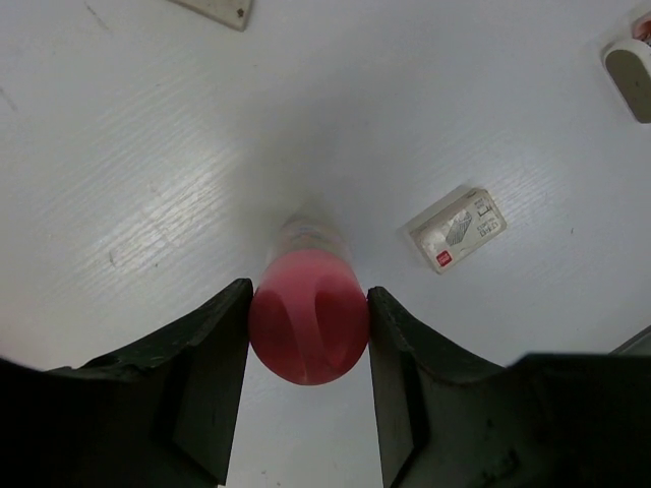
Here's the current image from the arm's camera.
depth of the surface at (x=584, y=350) - 30.7 cm.
depth of the surface at (x=328, y=144) - 24.2 cm.
depth of the surface at (x=352, y=349) - 13.0 cm.
